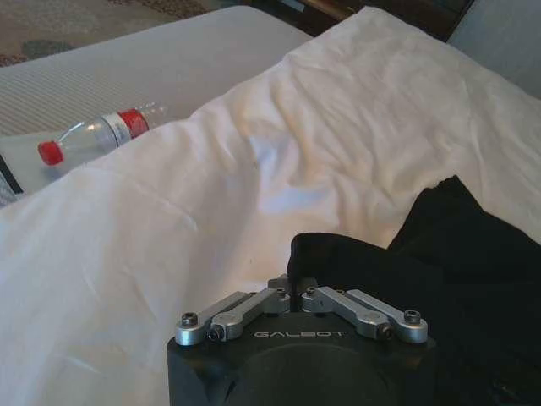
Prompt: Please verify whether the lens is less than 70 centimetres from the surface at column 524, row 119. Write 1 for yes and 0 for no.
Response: 0

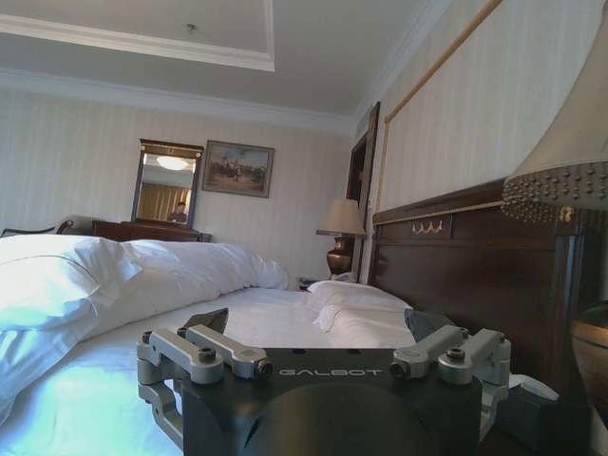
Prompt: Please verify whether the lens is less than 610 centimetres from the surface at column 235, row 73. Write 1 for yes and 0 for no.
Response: 1

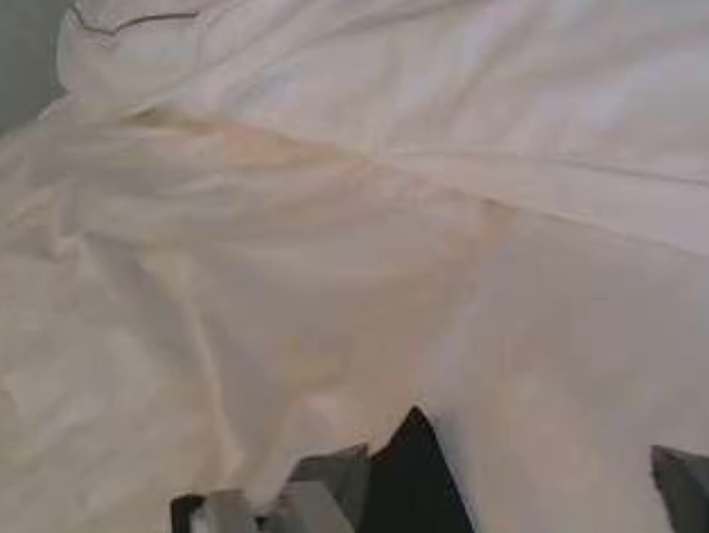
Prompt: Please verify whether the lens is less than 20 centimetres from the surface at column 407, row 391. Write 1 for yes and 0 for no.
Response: 0

